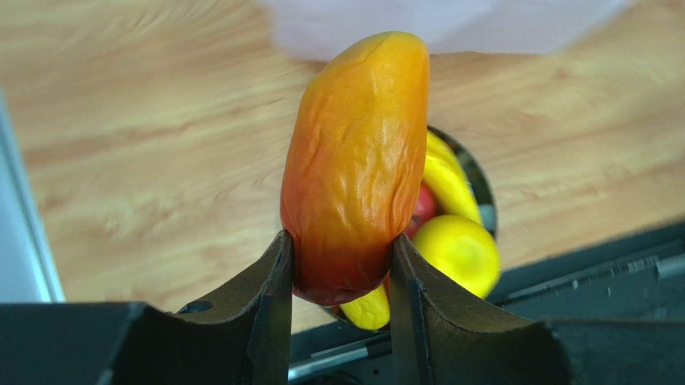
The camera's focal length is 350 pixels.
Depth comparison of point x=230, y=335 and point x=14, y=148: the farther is point x=14, y=148.
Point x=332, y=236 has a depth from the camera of 12.3 centimeters.
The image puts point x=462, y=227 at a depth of 27.5 centimeters.
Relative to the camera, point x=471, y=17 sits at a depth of 38.1 centimeters.
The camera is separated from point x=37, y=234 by 35.8 centimeters.
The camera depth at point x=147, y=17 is 35.3 centimeters.
